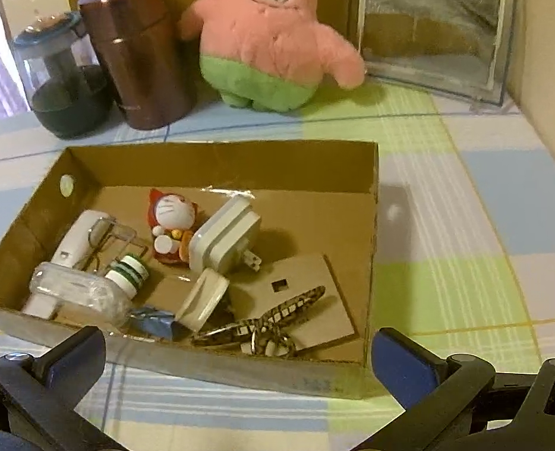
**Does the photo show a white plug adapter? True or false?**
true

**For this image, is the green-striped cap less than 20cm away from the camera? True or false? Write "null" for anything that's not in the picture.**
false

**Find a patterned clip and give the pixel. Write "null" for anything that's not in the picture.**
(x=270, y=320)

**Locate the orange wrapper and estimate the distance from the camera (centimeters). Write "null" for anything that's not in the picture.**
null

